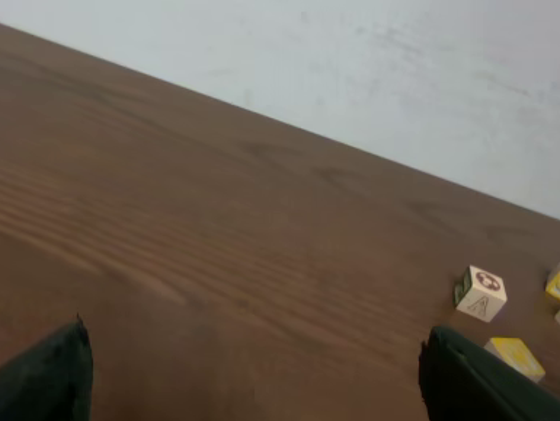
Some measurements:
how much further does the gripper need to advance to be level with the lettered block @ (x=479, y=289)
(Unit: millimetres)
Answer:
237 millimetres.
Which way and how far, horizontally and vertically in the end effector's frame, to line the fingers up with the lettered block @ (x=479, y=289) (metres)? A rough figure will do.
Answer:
0.18 metres to the right, then 0.18 metres down.
